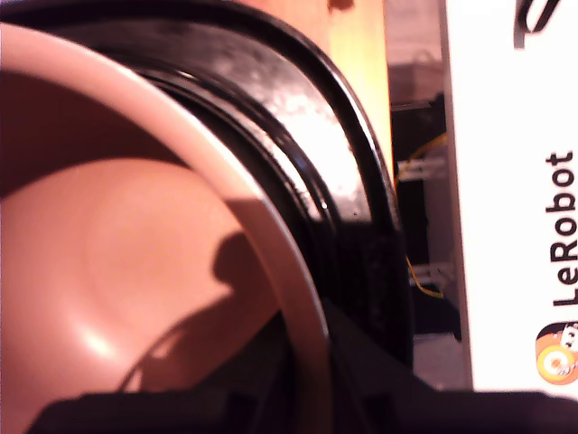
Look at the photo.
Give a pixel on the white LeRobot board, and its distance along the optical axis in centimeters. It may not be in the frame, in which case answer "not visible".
(x=515, y=181), 23.7 cm
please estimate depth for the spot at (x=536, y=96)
Roughly 22.9 cm from the viewpoint.
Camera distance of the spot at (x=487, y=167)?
Close to 23.5 cm.
